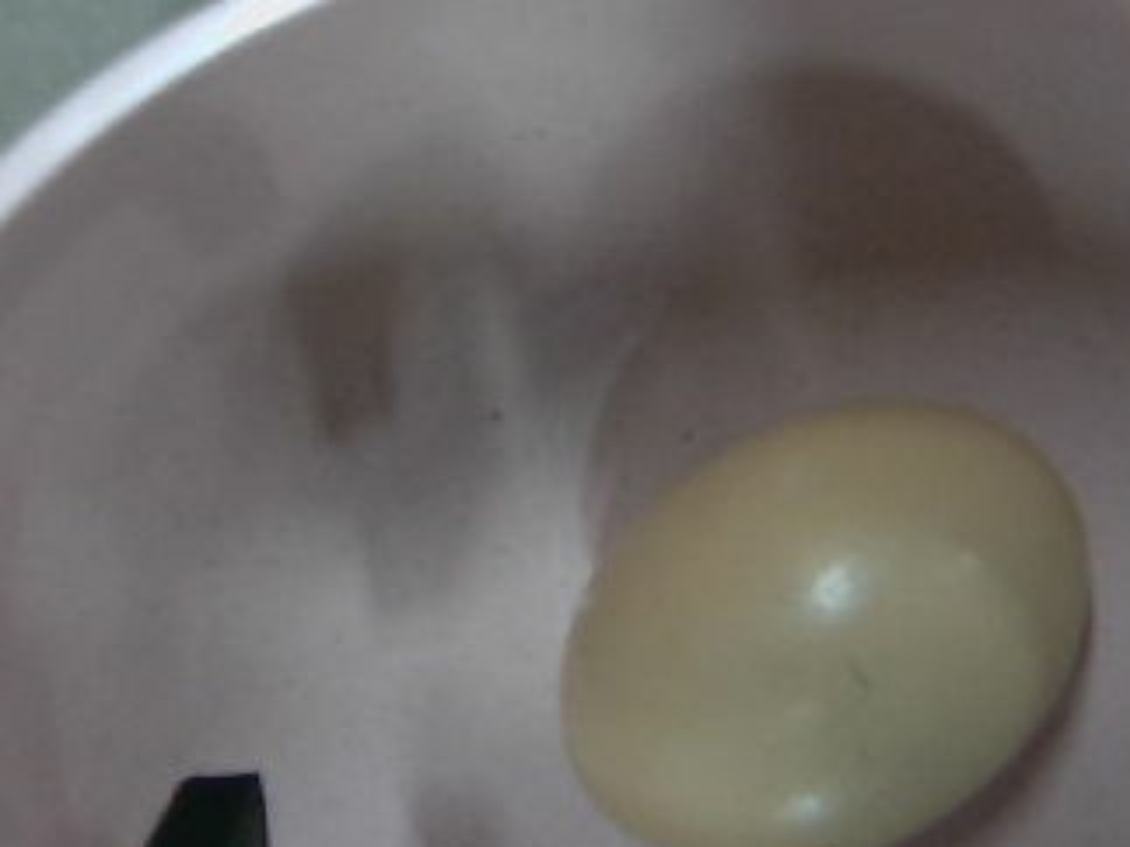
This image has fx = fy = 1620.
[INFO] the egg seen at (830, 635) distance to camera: 15.6 centimetres
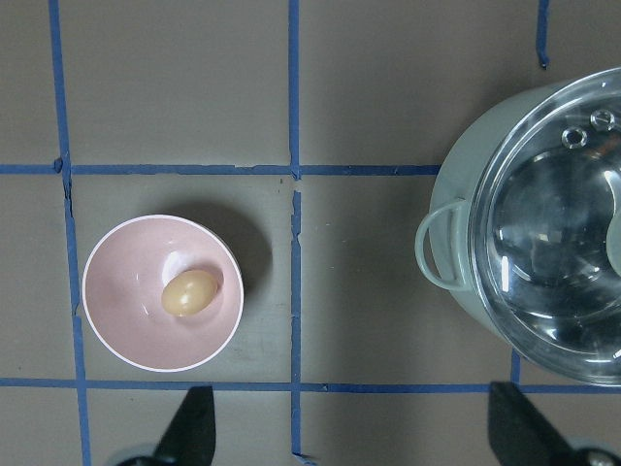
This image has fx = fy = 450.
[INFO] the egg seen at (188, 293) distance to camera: 44.7 centimetres
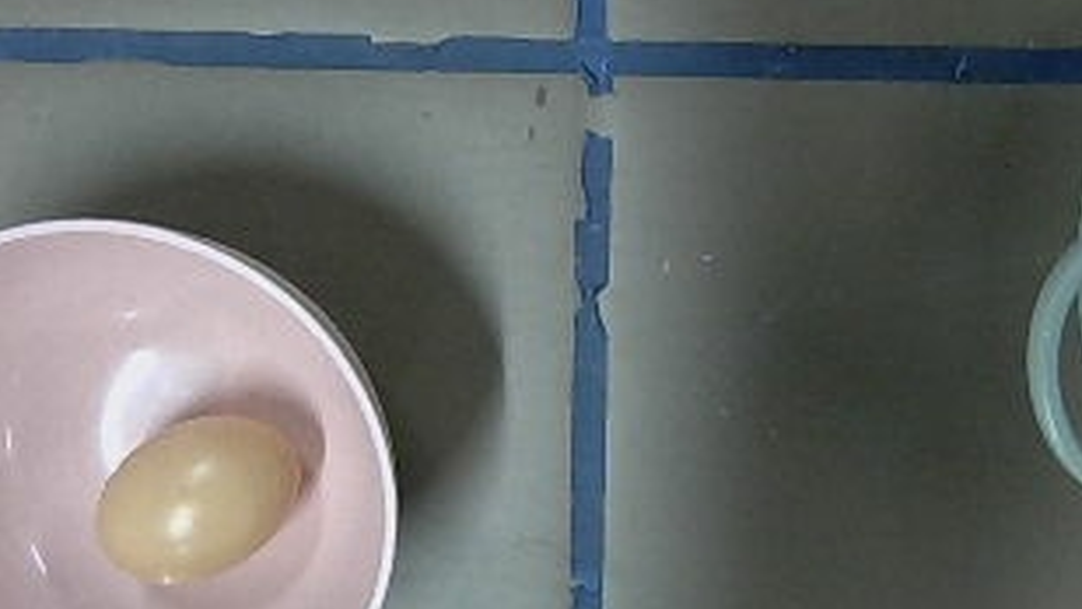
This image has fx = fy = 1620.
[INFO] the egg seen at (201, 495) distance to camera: 44.2 centimetres
